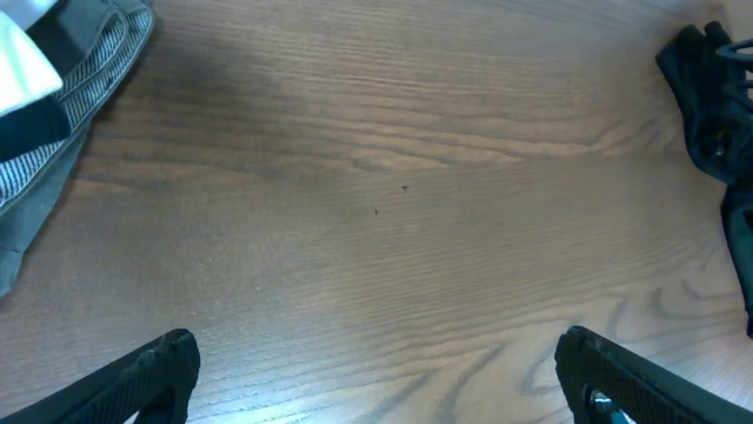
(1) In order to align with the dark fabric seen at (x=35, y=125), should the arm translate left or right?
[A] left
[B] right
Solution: [A] left
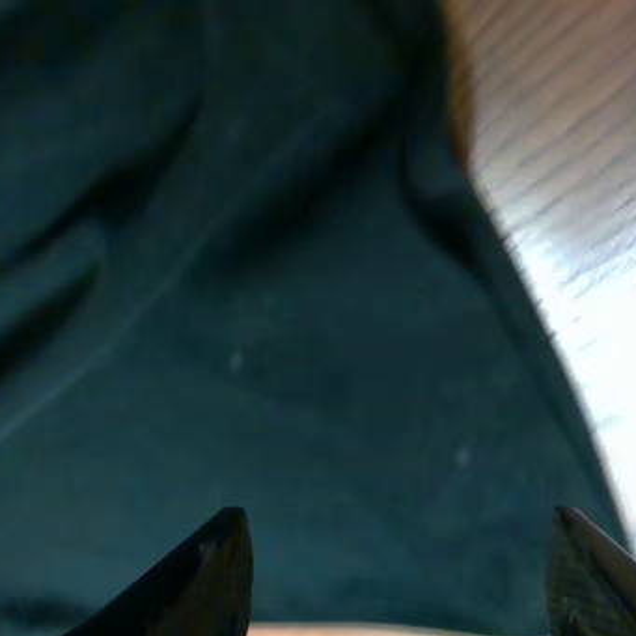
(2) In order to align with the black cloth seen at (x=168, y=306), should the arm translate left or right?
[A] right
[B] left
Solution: [B] left
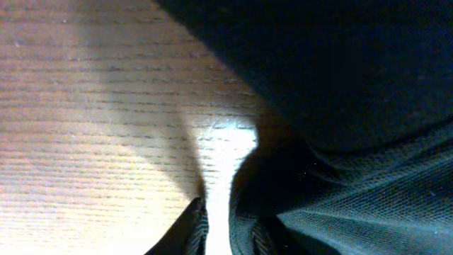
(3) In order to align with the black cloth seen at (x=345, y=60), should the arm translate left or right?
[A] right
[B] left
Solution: [A] right
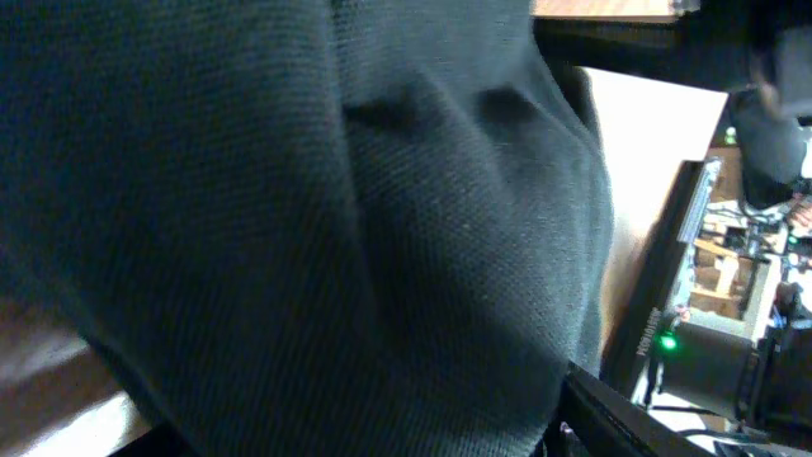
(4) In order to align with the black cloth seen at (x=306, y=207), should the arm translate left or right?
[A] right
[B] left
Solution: [B] left
